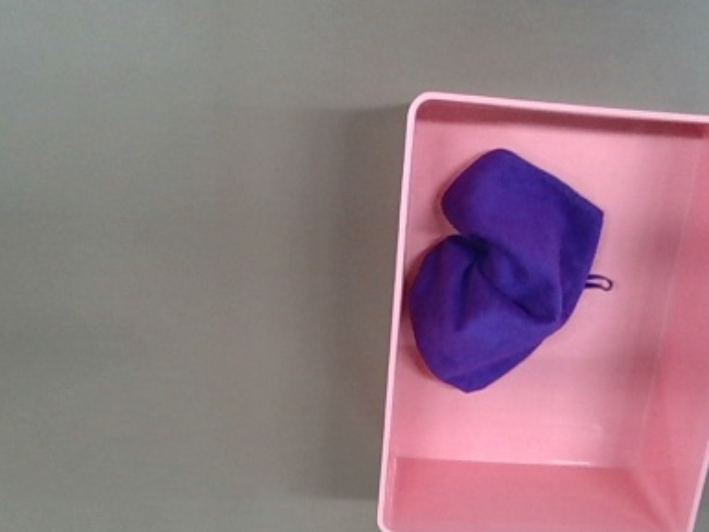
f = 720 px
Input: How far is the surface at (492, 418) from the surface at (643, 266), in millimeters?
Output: about 180mm
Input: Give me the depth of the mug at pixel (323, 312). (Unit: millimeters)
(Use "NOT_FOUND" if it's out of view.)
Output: NOT_FOUND
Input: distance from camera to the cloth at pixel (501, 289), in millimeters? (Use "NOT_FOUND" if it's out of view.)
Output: about 528mm
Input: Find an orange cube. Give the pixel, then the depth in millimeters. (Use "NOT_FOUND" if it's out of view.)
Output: NOT_FOUND
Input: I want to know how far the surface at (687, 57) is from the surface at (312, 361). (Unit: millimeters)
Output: about 376mm
